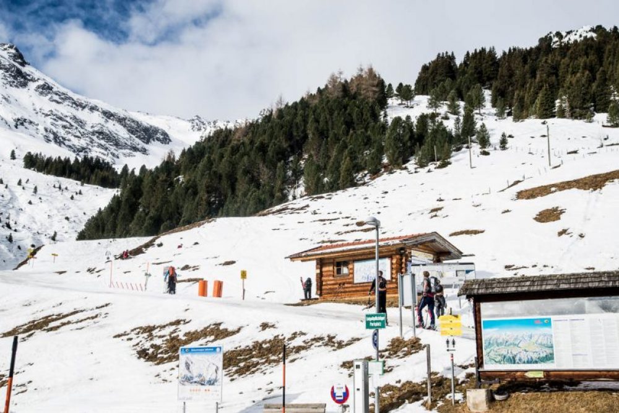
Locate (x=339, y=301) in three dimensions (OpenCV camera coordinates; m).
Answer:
(1.87, 5.89, 34.31)

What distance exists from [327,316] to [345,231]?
36.5 meters

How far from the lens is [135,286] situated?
56.2m

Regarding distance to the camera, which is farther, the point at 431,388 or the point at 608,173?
the point at 608,173

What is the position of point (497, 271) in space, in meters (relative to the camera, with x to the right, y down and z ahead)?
(13.08, 4.51, 38.25)

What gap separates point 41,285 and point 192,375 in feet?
157

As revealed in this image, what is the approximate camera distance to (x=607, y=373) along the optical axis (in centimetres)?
1195

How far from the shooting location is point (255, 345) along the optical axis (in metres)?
24.4

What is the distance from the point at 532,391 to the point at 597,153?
75684 millimetres

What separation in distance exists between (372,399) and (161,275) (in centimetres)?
4742

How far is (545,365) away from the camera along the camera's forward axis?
12.6m

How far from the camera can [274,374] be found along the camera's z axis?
20.1m

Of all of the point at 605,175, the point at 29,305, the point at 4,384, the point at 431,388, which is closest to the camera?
the point at 431,388

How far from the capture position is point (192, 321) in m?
30.5

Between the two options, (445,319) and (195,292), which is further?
(195,292)

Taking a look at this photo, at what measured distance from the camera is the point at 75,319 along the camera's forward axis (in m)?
36.9

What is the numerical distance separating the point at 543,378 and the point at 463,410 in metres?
1.97

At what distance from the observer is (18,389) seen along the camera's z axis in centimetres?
2470

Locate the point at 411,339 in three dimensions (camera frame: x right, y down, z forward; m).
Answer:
(3.63, 4.72, 19.66)

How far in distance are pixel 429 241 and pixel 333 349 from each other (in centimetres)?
1617

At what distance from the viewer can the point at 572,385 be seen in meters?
12.5

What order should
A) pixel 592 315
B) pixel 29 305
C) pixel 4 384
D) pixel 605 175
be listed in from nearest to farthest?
pixel 592 315 < pixel 4 384 < pixel 29 305 < pixel 605 175

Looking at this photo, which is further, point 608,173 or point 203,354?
point 608,173
